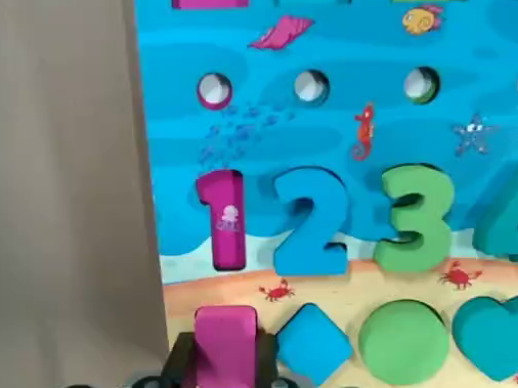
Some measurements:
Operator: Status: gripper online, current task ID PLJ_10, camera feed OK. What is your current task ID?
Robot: PLJ_10
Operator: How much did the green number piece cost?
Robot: I can't tell its price from the photo.
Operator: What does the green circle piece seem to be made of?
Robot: Probably painted wood
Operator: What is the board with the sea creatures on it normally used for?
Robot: Teaching children numbers and shapes
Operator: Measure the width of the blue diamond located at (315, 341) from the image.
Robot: Maybe 1.1 inches.
